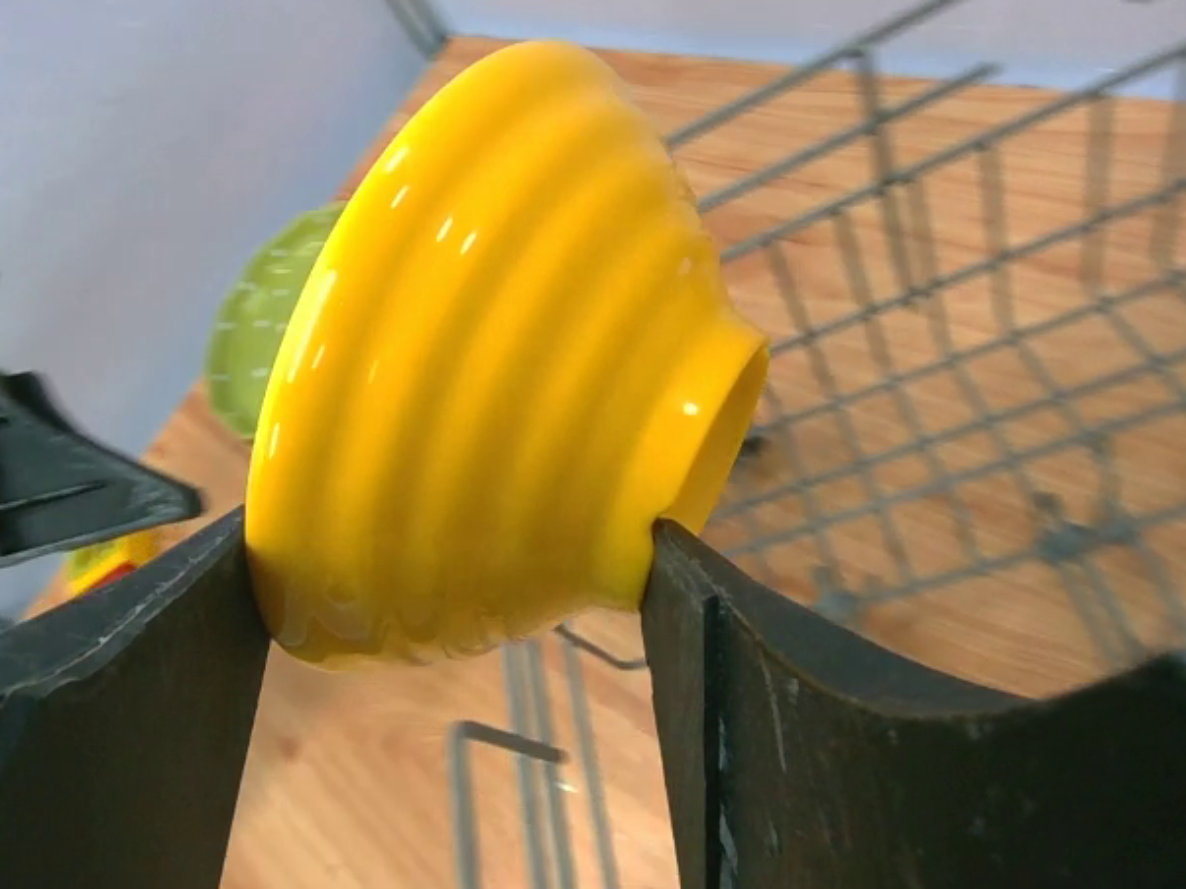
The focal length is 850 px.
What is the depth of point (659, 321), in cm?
12.8
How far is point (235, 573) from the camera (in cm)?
12.3
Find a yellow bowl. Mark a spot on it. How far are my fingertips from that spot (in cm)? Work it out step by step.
Where the fingertips would meet: pixel (457, 528), depth: about 14.9 cm
Yellow bowl: pixel (520, 366), depth: about 11.7 cm
Forward = object depth - fingertip depth = 11.7 - 14.9 = -3.2 cm
Right of the fingertips: about 1.0 cm
Down from the fingertips: about -2.6 cm
Total distance = sqrt(forward^2 + right^2 + down^2) = sqrt((-3.2)^2 + 1.0^2 + (-2.6)^2) = 4.2 cm
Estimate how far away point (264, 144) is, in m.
0.81
